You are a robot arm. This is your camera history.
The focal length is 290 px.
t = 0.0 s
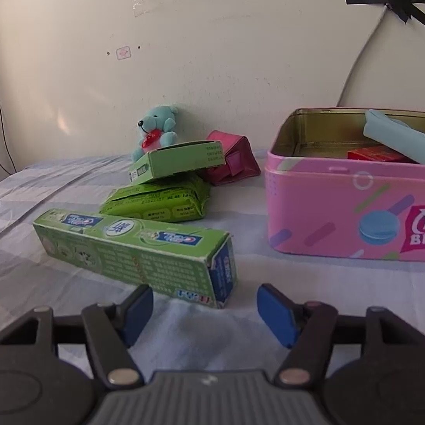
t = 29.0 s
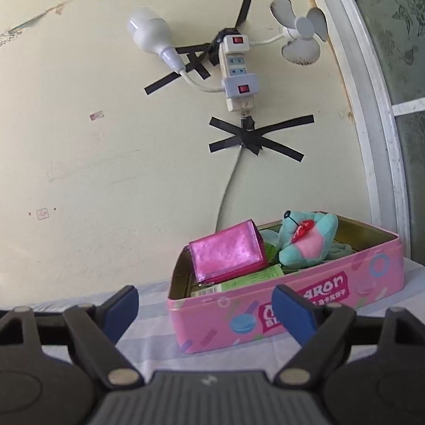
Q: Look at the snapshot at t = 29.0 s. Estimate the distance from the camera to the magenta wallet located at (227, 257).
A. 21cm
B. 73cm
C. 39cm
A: C. 39cm
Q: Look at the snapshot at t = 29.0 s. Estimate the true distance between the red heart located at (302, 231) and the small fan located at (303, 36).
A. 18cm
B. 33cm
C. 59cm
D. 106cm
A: B. 33cm
